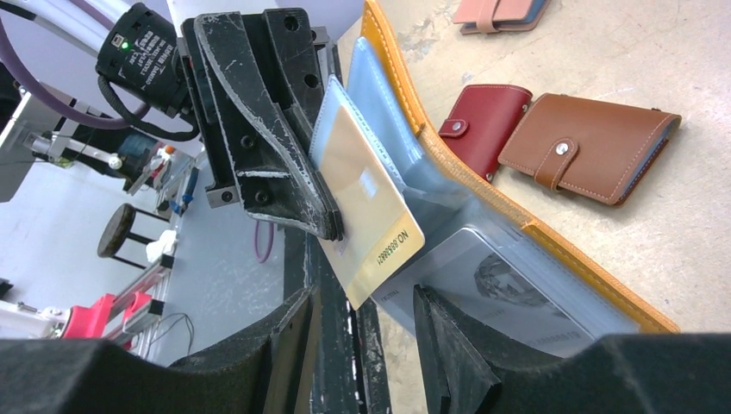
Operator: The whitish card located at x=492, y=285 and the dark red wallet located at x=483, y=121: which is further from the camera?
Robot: The dark red wallet is more distant.
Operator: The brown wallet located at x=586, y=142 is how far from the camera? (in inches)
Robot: Roughly 11 in from the viewpoint.
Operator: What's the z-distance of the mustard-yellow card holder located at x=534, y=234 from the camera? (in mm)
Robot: 109 mm or so.
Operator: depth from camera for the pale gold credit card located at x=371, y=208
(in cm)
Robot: Depth: 12 cm.
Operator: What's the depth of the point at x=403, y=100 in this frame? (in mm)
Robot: Around 116 mm.
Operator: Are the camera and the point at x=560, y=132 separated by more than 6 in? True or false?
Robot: true
